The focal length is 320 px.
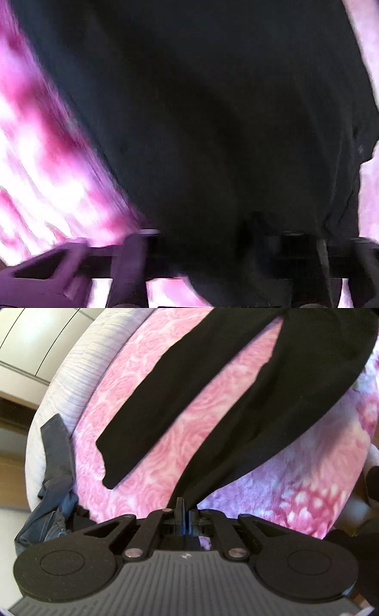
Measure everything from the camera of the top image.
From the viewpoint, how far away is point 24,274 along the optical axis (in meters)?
0.07

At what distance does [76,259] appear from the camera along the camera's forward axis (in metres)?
0.08

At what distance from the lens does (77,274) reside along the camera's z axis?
0.254 ft

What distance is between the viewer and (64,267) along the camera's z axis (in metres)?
0.08
